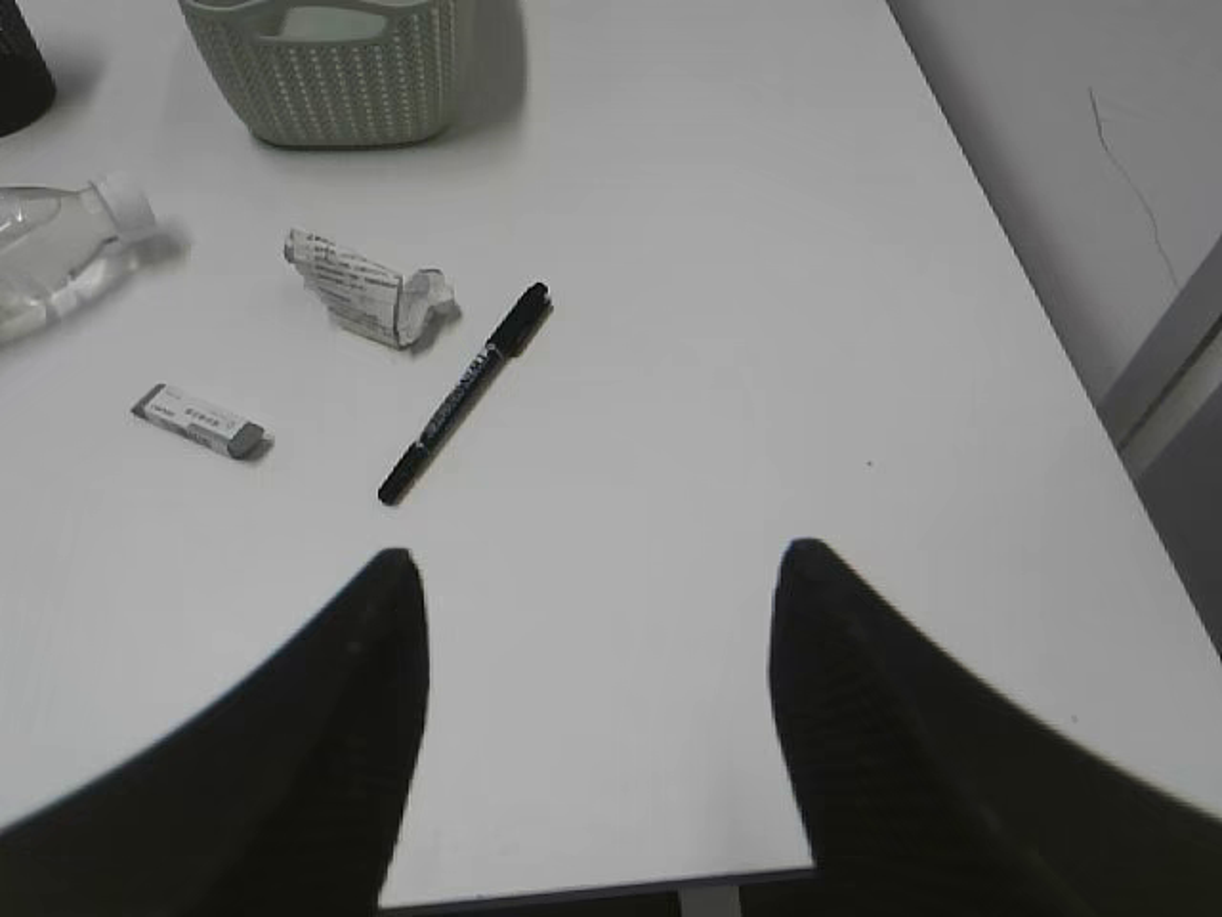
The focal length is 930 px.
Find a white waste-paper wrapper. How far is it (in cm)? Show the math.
Pixel: (379, 304)
Edge pixels: (303, 275), (444, 317)
Apparent size = sqrt((444 - 303)^2 + (317 - 275)^2) = 147 px
Actual size: about 6.8 cm
Distance from the camera = focal length * actual size / apparent size = 930 * 6.8 / 147 = 43.0 cm
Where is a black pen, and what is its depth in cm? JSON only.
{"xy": [516, 329], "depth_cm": 44.0}
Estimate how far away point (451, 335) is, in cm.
44.9
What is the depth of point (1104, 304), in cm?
48.5
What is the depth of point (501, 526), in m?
0.384
